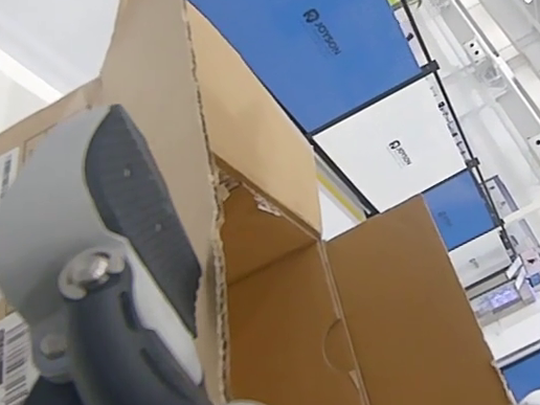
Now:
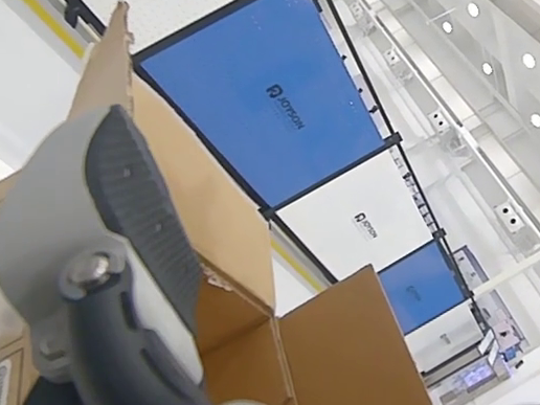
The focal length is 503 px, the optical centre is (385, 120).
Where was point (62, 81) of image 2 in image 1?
[101, 3]
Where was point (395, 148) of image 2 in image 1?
[431, 76]
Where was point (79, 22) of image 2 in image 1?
out of view
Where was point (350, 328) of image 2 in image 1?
[402, 261]
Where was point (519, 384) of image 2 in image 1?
out of view
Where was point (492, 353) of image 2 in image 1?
[519, 278]
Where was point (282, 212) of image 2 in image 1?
[319, 139]
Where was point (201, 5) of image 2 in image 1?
out of view
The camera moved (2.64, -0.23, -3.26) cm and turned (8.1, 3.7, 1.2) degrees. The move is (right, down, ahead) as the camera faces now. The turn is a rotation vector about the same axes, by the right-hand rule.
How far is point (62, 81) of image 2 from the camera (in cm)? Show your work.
Same point in image 1: (101, 3)
Lens distortion: too large to triangulate
Depth by eye: about 201.5 cm
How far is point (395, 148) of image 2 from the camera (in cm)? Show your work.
Same point in image 1: (431, 76)
Lens distortion: small
Corrected for the turn = (431, 76) rotated by (-8.1, -3.7, -1.2) degrees = (398, 147)
Disparity in x = 398 - 395 = 3 px, too small to triangulate
Depth by eye: about 362.7 cm
